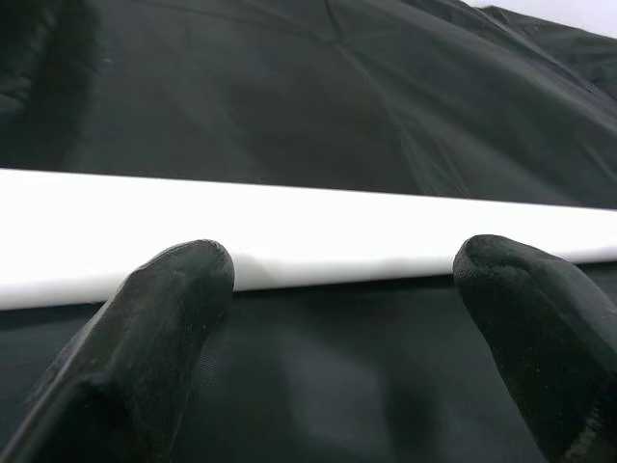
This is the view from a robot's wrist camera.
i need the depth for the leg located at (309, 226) 12.9 cm
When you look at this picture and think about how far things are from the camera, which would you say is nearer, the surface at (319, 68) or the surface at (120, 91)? The surface at (120, 91)
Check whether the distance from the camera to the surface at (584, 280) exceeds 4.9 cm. Yes
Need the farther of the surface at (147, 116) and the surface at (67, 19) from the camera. The surface at (67, 19)
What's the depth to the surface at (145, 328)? 6.1 cm
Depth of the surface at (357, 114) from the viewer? 23.1 cm
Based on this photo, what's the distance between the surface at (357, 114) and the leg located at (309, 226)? 12.6 cm
